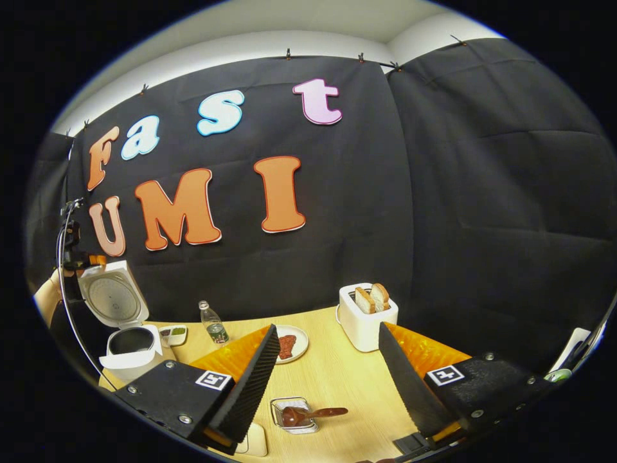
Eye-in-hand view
**Estimate the distance between the camera and the plate at (301, 344). Measure in inches. Round it. Tell me briefly.**
22 inches.

**How long would a straight line from the spot at pixel (177, 213) to the bottle at (213, 323) be? Measure in inches. Round it. Tell me briefly.**
18 inches

**Depth to the spot at pixel (477, 310), please. Measure in inches. Round it. Tell me briefly.**
Somewhere near 20 inches.

